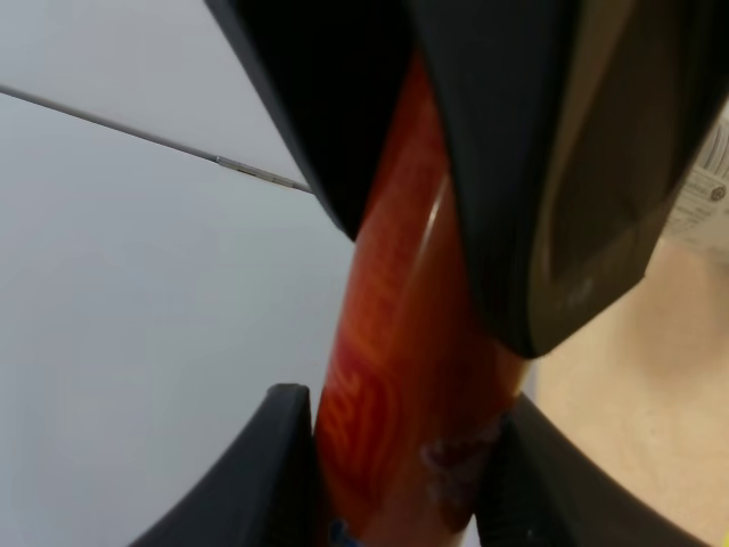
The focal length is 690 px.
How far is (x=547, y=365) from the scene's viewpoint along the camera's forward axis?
41.5 cm

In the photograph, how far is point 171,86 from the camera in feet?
1.18

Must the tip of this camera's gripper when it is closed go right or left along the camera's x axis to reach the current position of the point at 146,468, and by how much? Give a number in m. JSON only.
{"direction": "left", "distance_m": 0.103}

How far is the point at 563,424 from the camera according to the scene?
0.39 m

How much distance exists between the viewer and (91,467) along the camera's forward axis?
304 millimetres

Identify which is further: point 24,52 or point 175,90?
point 175,90

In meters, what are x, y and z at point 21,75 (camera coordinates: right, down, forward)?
(-0.160, -0.092, 0.324)

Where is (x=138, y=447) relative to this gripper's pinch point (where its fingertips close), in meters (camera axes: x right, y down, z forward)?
(-0.107, 0.050, 0.195)

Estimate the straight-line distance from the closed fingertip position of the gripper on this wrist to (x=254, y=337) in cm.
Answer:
24.3

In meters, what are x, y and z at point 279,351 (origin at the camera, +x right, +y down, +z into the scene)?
(-0.046, 0.040, 0.360)

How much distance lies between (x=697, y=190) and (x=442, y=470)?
23.0cm

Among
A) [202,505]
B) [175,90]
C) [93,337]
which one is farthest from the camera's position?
[175,90]

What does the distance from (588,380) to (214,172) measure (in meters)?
0.23

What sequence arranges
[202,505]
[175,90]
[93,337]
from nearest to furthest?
[202,505] < [93,337] < [175,90]

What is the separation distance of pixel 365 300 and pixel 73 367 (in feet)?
0.86

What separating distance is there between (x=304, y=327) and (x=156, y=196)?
10.1 centimetres

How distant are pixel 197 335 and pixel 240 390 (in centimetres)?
3.5

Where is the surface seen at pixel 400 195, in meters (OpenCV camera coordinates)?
(0.004, -0.009, 0.077)

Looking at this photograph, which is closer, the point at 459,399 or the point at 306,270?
the point at 459,399

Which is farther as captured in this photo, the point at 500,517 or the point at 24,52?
the point at 24,52

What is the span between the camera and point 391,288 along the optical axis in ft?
0.26

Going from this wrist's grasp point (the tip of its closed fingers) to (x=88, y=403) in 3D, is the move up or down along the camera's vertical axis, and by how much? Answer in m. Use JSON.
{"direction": "down", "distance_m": 0.029}

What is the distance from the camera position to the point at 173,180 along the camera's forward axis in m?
0.35

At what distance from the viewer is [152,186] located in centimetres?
34.5

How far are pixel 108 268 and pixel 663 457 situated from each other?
0.28 meters

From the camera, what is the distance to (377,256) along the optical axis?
81mm

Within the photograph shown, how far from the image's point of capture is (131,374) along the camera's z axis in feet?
1.05
